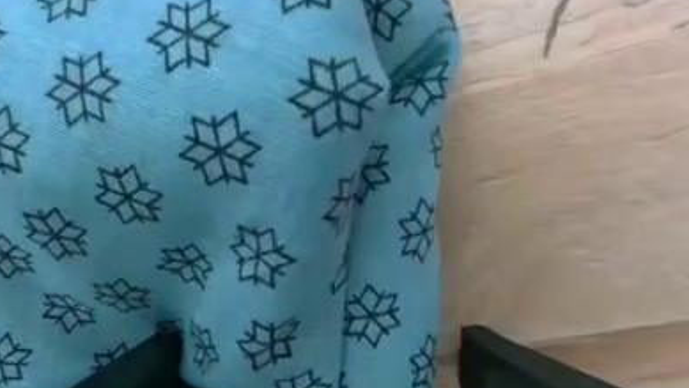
**Estimate, in the real 3D scene, the distance from the surface at 204,218 to the surface at 449,201. (Unit: mm) Answer in a sentence.**
As the crow flies, the surface at 204,218 to the surface at 449,201 is 39 millimeters.

**How far does the camera sit from the surface at 487,224 (mm)? Answer in a sentence.**
The estimated depth of the surface at 487,224 from the camera is 95 millimeters.

**Could you check if the surface at 100,259 is closer to the camera than 60 millimeters?**
No.

**Check: the surface at 449,201 nearer than 130 millimeters to camera?**
Yes.

